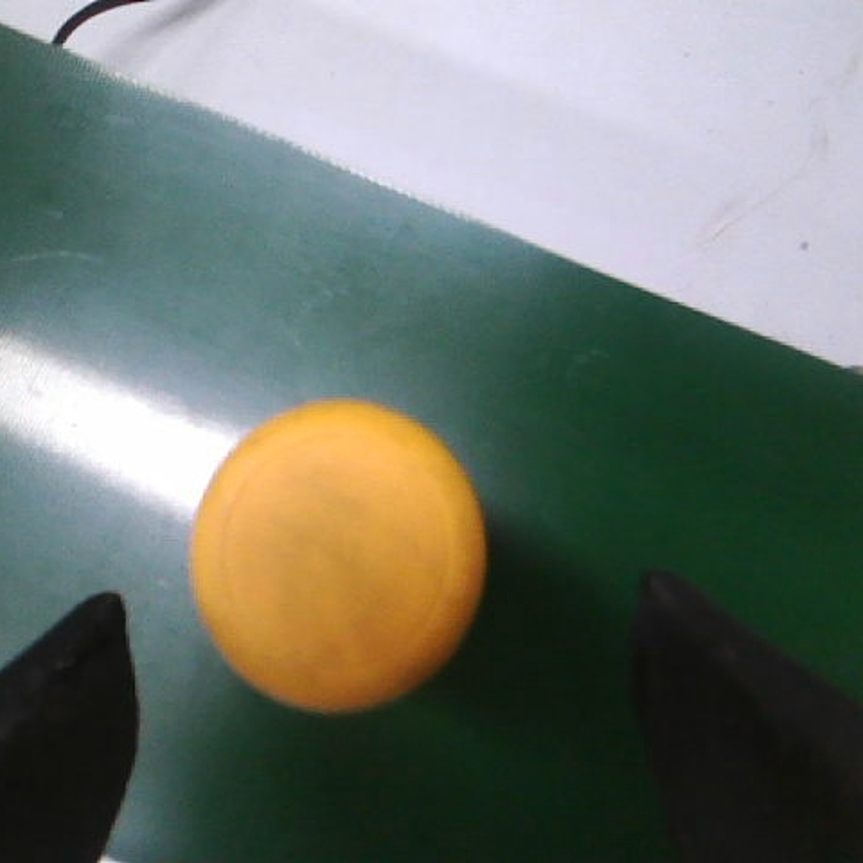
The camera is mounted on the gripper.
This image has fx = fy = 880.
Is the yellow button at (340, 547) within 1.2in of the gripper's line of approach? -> yes
